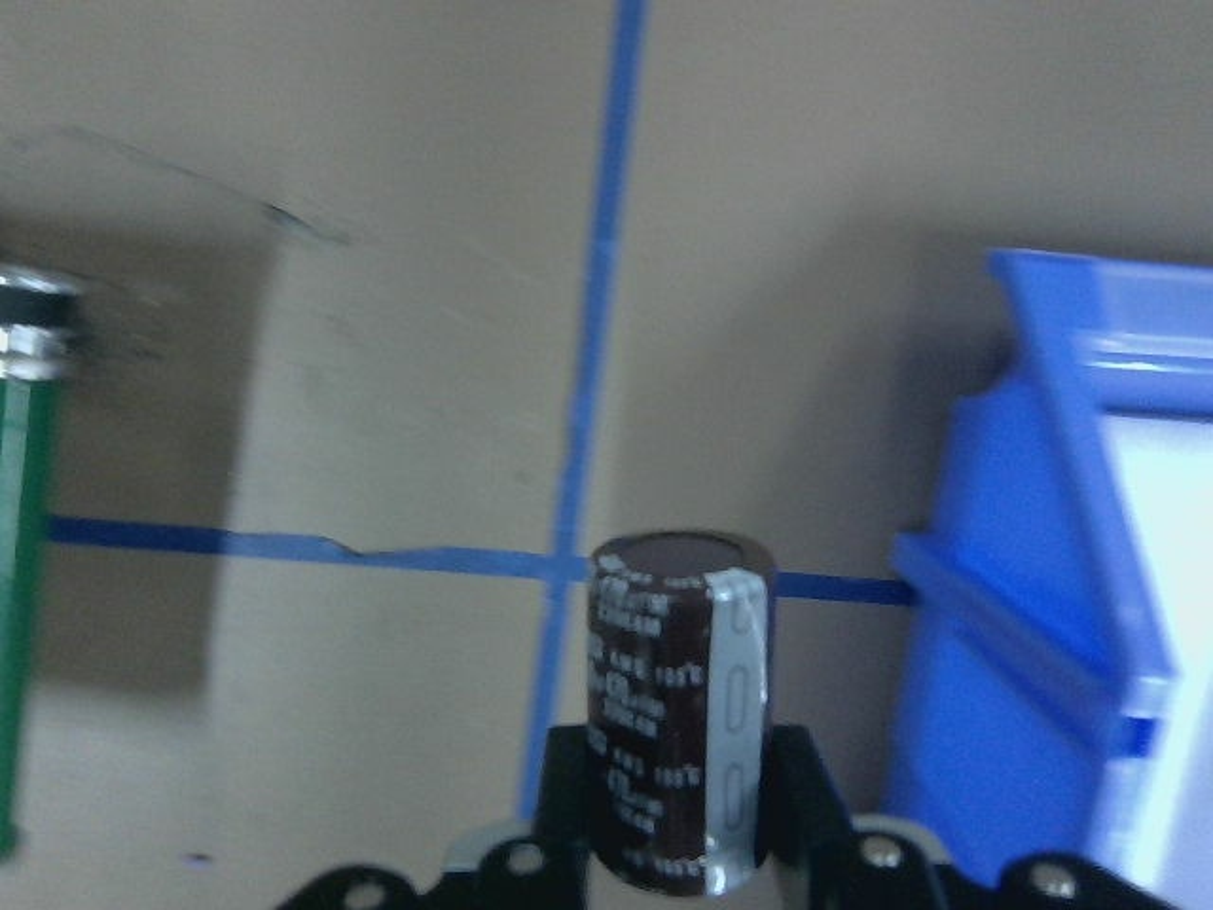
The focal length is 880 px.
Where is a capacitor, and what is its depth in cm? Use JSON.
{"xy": [679, 598], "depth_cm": 13.1}
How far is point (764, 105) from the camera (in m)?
0.293
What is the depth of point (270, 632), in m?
0.314
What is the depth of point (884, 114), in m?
0.297
